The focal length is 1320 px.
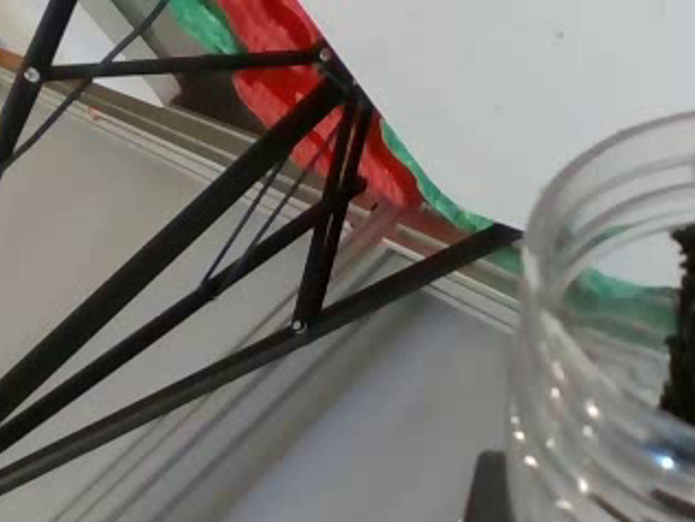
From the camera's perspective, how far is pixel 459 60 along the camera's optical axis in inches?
25.41

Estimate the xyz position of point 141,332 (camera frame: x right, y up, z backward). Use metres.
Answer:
(-0.153, -0.054, -1.010)

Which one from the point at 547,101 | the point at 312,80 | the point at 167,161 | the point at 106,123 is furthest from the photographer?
the point at 106,123

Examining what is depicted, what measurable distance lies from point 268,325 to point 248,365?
321mm

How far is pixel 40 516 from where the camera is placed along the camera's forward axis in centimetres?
125.0

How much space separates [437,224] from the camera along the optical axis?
1.110 m

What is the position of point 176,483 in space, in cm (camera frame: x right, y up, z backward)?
(-14.1, -18.6, -111.8)

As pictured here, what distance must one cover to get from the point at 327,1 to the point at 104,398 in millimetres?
767

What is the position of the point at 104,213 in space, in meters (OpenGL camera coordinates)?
(-0.329, 0.064, -1.845)

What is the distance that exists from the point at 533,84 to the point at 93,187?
4.621 feet

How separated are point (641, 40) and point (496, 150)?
0.211 meters

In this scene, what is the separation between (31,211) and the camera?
1994 millimetres

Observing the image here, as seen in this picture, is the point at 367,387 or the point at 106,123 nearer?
the point at 367,387

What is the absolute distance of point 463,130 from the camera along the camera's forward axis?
0.716 meters

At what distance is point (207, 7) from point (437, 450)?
438 mm

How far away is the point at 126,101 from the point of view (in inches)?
75.10

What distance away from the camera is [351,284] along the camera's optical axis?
1.169 metres

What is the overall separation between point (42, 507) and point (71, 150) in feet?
3.057

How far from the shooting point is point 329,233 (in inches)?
34.76

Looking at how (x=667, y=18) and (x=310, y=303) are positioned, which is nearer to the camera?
(x=667, y=18)

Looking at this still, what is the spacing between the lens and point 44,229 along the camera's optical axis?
1922mm

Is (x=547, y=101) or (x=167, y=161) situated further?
(x=167, y=161)

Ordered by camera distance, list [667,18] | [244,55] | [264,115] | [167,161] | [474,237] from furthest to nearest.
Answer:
1. [167,161]
2. [264,115]
3. [244,55]
4. [474,237]
5. [667,18]
